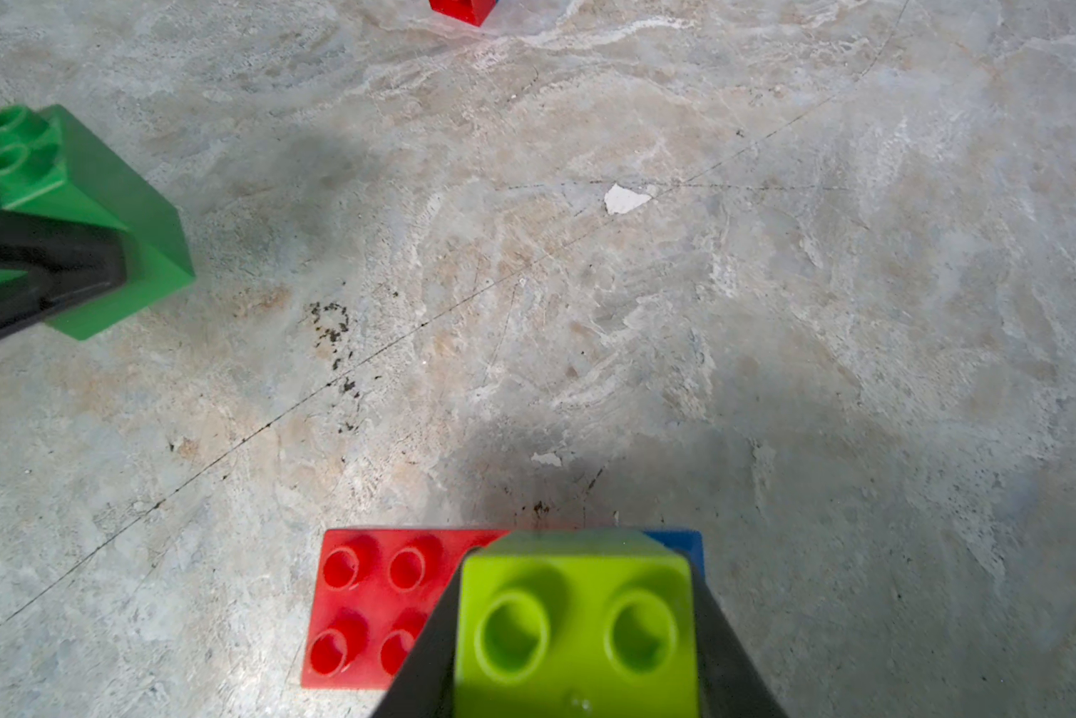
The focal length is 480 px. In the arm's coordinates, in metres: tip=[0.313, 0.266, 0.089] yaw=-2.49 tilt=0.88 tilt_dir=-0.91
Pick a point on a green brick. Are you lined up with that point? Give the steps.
Green brick: at (574, 604)
Where the gripper would land if it went straight down: (568, 575)
Gap right in the image ≈ 0.002 m
Gap up in the image ≈ -0.001 m
Image right, in the arm's axes = (cos(yaw), sin(yaw)) = (cos(-2.49), sin(-2.49)) = (-0.795, -0.606)
Image up, in the arm's axes = (-sin(yaw), cos(yaw)) = (0.606, -0.795)
Move = gap right * image right + gap up * image up = 0.002 * (-0.795, -0.606) + (-0.001) * (0.606, -0.795) = (-0.002, 0.000) m
New position = tip + move = (0.313, 0.266) + (-0.002, 0.000) = (0.311, 0.266) m
Distance to move = sqrt((-0.002)^2 + 0.000^2) = 0.002 m
Lined up (within 0.02 m)? 0.002 < 0.02, so yes
